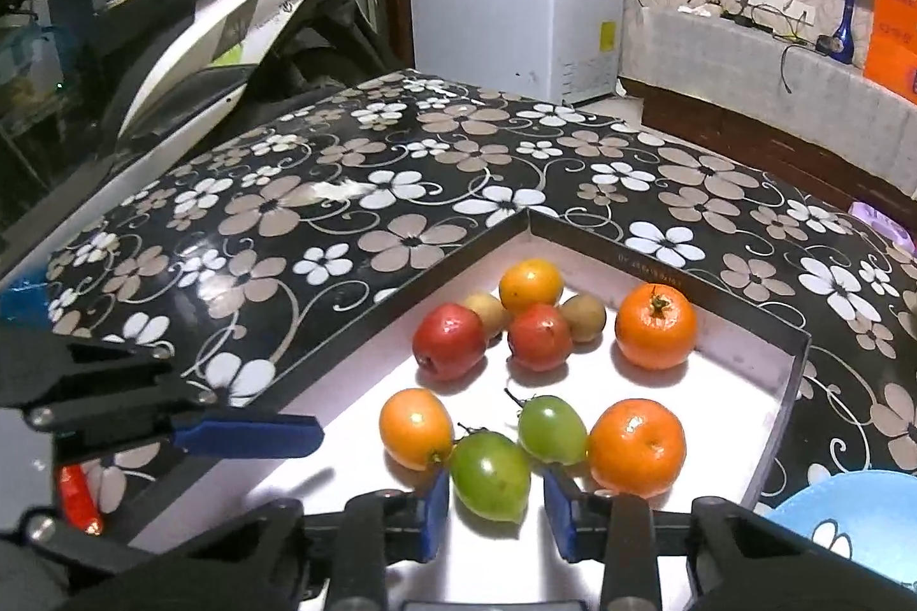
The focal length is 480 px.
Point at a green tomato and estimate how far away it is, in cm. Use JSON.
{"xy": [488, 465], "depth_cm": 15.2}
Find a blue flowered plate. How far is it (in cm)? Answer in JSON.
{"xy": [885, 508], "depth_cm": 14.8}
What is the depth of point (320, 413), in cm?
20.9
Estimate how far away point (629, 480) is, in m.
0.167
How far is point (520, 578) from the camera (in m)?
0.165
